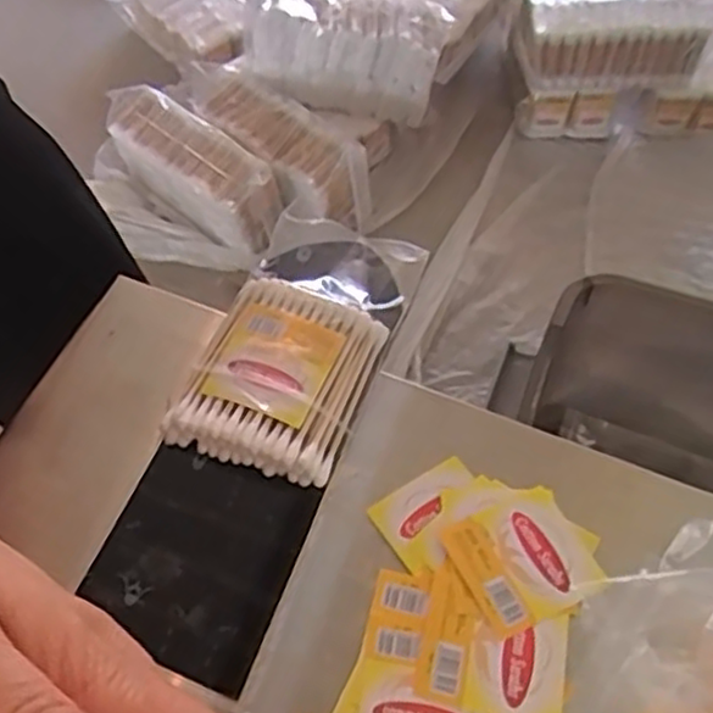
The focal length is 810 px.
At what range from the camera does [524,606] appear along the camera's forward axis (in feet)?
0.846

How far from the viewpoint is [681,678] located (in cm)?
23.8

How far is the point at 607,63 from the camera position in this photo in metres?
0.979

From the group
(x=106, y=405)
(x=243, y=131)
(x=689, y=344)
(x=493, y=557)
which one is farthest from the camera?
(x=243, y=131)

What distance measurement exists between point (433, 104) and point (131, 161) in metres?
0.367

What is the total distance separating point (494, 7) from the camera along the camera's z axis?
993 mm

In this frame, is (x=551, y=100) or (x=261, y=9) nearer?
(x=261, y=9)

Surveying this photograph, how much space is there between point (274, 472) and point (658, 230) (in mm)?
807

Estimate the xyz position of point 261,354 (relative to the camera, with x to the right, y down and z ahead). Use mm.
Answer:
(-35, -1, 294)

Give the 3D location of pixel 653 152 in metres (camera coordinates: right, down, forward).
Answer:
(0.364, -0.250, 1.024)

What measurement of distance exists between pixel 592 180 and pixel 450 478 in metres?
0.798

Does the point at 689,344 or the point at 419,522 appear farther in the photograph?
the point at 689,344

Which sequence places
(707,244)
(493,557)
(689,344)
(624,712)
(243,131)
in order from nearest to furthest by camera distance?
(624,712), (493,557), (689,344), (243,131), (707,244)

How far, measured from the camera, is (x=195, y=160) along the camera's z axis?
84.8 centimetres

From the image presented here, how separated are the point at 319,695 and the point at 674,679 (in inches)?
4.03

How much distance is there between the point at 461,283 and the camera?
905mm

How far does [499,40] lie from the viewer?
3.493 ft

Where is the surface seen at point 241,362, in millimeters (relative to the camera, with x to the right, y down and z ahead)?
(-42, 2, 291)

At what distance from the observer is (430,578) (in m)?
0.261

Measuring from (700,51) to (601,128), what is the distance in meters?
0.134

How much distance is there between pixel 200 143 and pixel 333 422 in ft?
2.131

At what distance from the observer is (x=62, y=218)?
398 millimetres

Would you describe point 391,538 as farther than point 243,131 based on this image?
No
